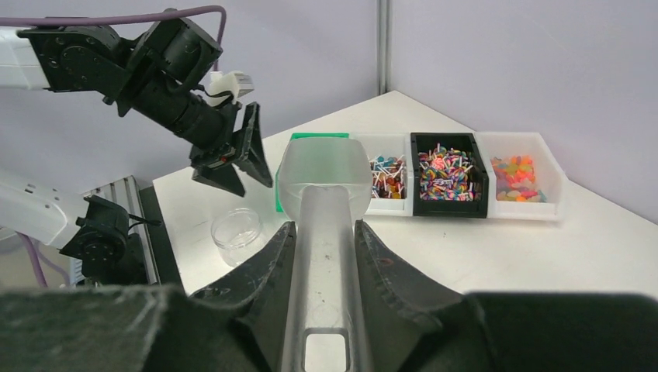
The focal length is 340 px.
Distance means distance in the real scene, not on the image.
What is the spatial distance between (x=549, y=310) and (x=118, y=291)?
4.3 centimetres

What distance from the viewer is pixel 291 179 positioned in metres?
0.192

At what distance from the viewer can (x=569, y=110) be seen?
58.7cm

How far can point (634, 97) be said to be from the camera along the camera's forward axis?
1.635ft

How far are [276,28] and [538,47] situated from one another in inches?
21.15

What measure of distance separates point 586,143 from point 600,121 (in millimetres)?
48

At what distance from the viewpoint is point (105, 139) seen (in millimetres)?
707

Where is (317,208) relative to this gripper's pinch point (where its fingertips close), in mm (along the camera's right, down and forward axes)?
(-4, -9, 6)

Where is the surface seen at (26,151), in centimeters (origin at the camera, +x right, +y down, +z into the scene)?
(-59.1, -7.3, 64.7)

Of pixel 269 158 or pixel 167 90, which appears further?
pixel 269 158

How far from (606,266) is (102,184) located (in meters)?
0.970

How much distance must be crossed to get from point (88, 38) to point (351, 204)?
1.053 ft

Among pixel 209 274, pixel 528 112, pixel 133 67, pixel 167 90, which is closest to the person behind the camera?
pixel 133 67

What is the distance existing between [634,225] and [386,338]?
2.246 ft

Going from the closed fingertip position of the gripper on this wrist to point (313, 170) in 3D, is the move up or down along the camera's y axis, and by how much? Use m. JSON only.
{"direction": "up", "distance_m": 0.029}

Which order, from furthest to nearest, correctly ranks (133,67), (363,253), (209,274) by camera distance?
(209,274) → (133,67) → (363,253)

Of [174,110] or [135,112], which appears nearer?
[174,110]

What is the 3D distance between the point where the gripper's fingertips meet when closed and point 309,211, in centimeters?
1.1

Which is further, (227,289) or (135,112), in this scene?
(135,112)

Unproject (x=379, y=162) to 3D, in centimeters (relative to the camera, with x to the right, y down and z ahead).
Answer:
(10.1, -5.4, 68.3)

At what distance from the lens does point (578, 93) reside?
562 millimetres

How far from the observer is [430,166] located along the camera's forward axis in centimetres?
64.7

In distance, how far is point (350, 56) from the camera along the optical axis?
0.910 metres

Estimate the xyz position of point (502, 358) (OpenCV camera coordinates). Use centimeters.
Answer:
(1.5, 1.5, 3.0)

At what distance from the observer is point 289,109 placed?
90.5 cm

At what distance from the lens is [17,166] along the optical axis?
65.4 centimetres

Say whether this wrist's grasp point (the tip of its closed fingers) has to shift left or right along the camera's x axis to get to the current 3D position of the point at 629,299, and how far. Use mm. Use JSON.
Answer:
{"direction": "right", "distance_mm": 32}
